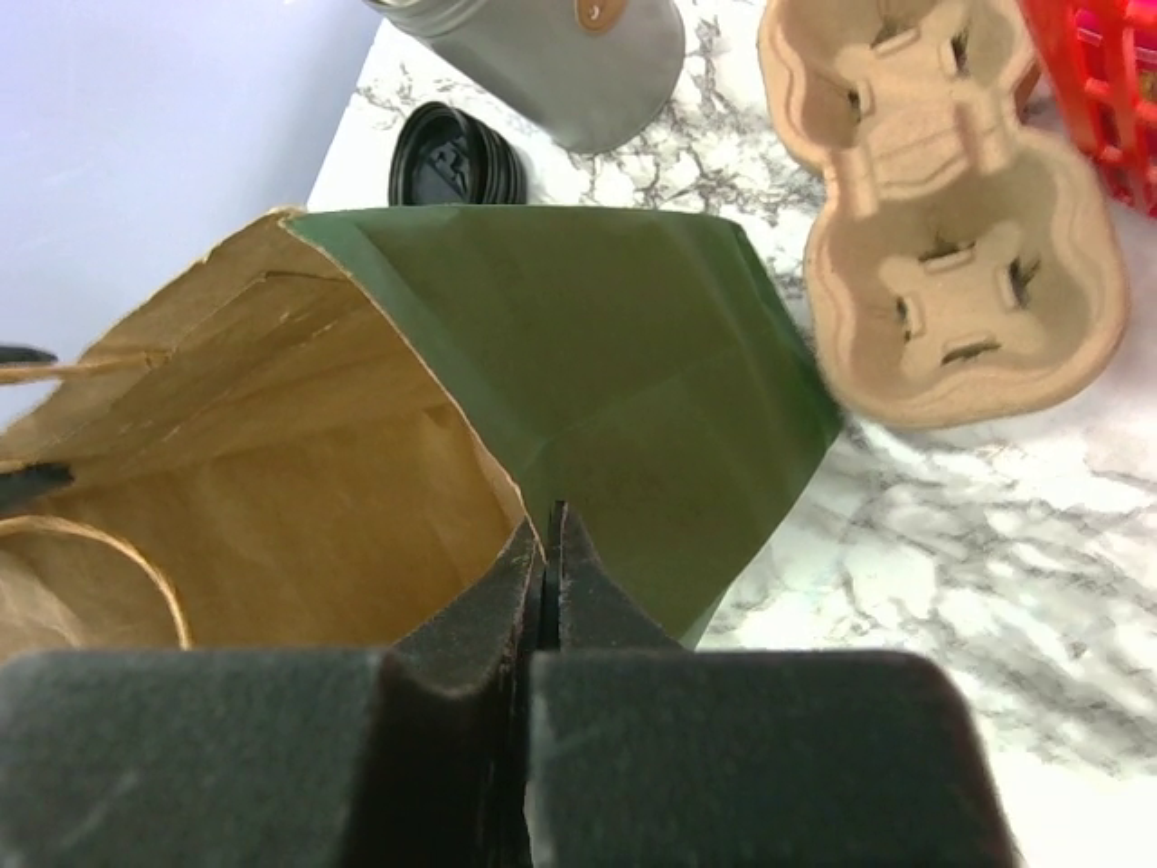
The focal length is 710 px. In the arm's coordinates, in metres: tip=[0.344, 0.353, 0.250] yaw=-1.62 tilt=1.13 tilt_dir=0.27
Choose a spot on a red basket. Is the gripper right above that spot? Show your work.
Red basket: at (1094, 44)
Spot straight below the gripper: (655, 535)
Offset right in the picture ≈ 0.108 m
Offset up in the picture ≈ 0.119 m
Picture right, in the arm's axes = (cos(yaw), sin(yaw)) = (cos(-1.62), sin(-1.62)) = (-0.049, -0.999)
Picture up, in the arm's axes = (-sin(yaw), cos(yaw)) = (0.999, -0.049)
Move = offset right · picture right + offset up · picture up = 0.108 · (-0.049, -0.999) + 0.119 · (0.999, -0.049) = (0.114, -0.114) m
Goal = tip + move = (0.344, 0.353) + (0.114, -0.114) = (0.458, 0.239) m
Distance to move = √(0.114² + (-0.114)²) = 0.161 m
Lined up (within 0.02 m)? 0.161 ≥ 0.02, so no
